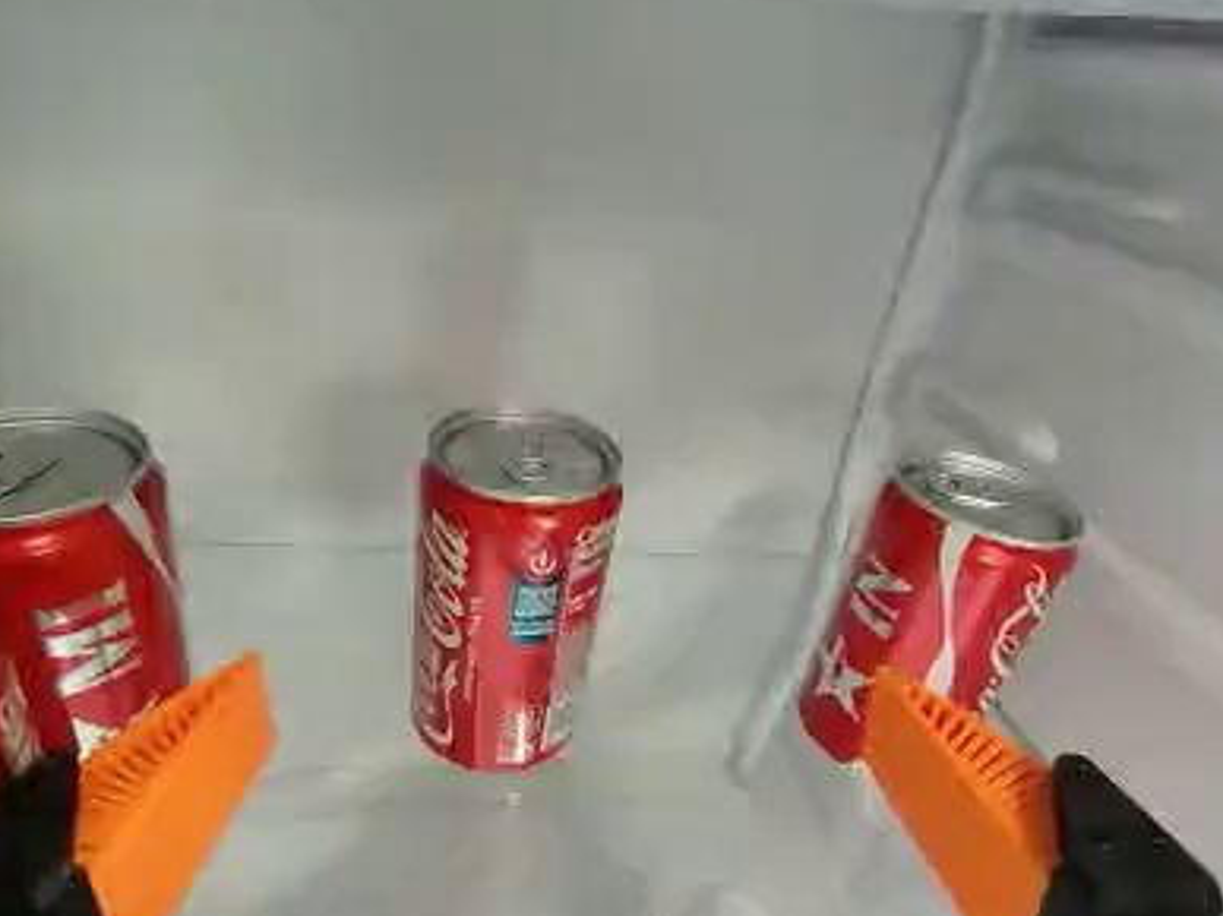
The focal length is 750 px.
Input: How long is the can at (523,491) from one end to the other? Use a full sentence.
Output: The longest visible dimension of the can at (523,491) is 0.109 m.
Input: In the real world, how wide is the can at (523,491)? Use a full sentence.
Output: The can at (523,491) measures 0.051 m across.
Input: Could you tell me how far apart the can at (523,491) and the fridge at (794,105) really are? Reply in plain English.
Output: Straight-line distance, the can at (523,491) to the fridge at (794,105): 0.200 m.
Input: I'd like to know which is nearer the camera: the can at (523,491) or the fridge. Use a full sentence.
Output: Looking at the can at (523,491) and the fridge, what sits nearer the lens is the can.
